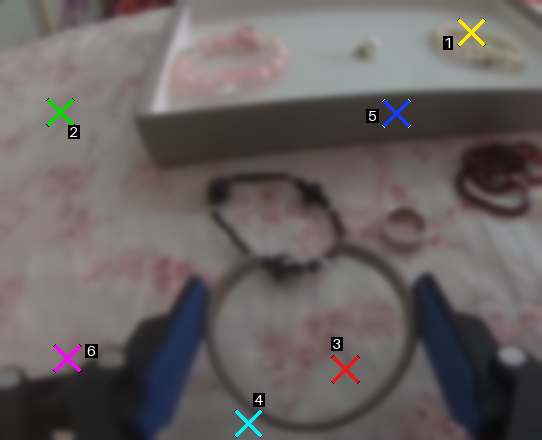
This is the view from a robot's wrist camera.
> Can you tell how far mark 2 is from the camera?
9.6 inches
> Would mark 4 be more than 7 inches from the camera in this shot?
no
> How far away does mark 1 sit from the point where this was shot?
10.3 inches
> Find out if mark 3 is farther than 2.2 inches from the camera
yes
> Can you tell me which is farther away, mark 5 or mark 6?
mark 5
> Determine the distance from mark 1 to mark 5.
6.8 inches
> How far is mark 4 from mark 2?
9.6 inches
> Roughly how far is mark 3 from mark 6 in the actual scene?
4.5 inches
